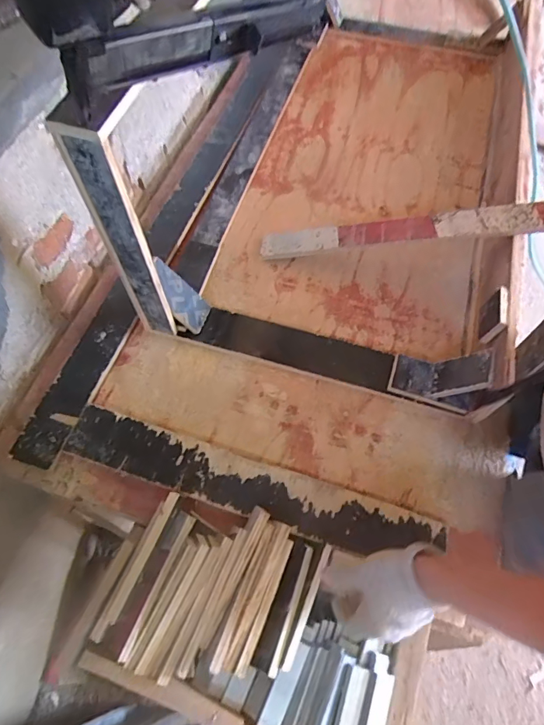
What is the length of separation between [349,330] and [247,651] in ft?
1.718

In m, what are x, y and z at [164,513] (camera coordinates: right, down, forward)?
(-0.142, 0.199, 0.567)

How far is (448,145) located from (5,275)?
1.008 metres

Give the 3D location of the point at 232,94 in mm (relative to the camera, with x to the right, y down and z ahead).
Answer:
(-101, -684, 1096)

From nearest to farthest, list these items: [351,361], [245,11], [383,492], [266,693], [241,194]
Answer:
[245,11], [266,693], [383,492], [351,361], [241,194]

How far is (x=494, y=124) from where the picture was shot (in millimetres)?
1035

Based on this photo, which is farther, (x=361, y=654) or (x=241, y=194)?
(x=241, y=194)

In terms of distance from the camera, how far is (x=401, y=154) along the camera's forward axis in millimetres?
1030

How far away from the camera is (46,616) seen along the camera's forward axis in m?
0.991

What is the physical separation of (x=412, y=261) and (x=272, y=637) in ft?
2.318

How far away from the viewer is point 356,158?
3.380 ft

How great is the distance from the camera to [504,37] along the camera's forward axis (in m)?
1.198

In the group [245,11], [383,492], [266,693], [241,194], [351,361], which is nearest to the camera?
[245,11]

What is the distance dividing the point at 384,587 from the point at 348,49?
143.6 cm

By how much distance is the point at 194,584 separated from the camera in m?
0.561

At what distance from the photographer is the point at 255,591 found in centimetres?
55.4

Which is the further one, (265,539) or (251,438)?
(251,438)

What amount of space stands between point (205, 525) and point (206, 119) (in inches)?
37.62

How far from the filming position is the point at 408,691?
1.772 feet

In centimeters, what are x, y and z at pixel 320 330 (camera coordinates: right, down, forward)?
(8.9, -6.0, 79.4)

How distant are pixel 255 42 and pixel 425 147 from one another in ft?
2.391

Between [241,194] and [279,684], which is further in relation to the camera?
[241,194]

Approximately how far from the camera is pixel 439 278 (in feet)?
2.831
